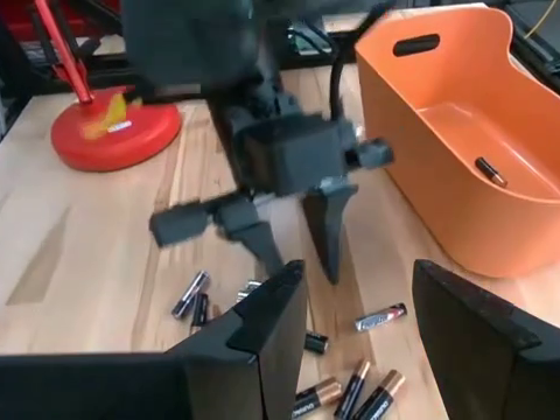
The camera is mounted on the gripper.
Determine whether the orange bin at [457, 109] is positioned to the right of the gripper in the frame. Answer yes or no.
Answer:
Yes.
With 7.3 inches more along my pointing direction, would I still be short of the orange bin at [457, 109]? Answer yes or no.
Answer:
Yes.
